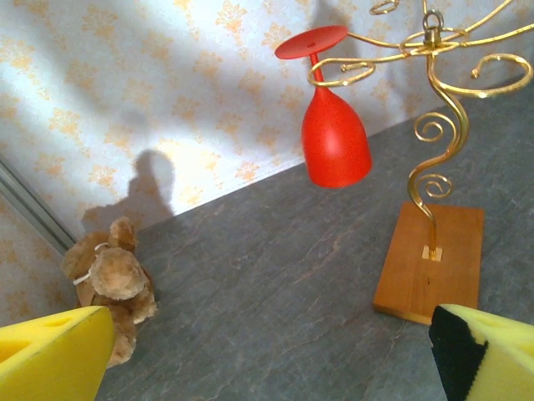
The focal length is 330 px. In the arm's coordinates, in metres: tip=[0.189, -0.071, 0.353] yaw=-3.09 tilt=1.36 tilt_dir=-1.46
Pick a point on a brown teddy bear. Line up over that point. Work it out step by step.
Brown teddy bear: at (101, 265)
Where the gripper would land: below the image
Error right in the image ≈ -0.274 m
Error up in the image ≈ 0.230 m
Image right, in the arm's axes = (cos(yaw), sin(yaw)) = (cos(-3.09), sin(-3.09)) = (-0.999, -0.052)
Image up, in the arm's axes = (-sin(yaw), cos(yaw)) = (0.052, -0.999)
Move = error right × image right + error up × image up = -0.274 × (-0.999, -0.052) + 0.230 × (0.052, -0.999) = (0.286, -0.216) m
New position = tip + move = (0.189, -0.071) + (0.286, -0.216) = (0.475, -0.287) m
Length of the move = √(0.286² + (-0.216)²) = 0.358 m
Lined up to begin with (within 0.02 m)? 0.358 ≥ 0.02, so no
